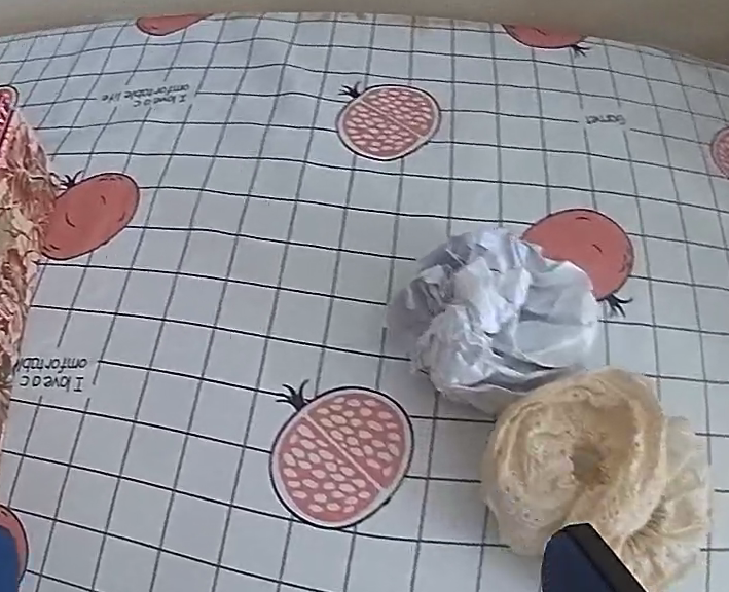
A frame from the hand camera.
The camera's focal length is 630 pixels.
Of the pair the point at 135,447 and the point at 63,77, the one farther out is the point at 63,77.
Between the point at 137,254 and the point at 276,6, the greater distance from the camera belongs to the point at 276,6.
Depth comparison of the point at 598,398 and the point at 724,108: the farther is the point at 724,108.
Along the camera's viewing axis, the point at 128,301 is 33 cm out.
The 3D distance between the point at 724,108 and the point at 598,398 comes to 30 cm.
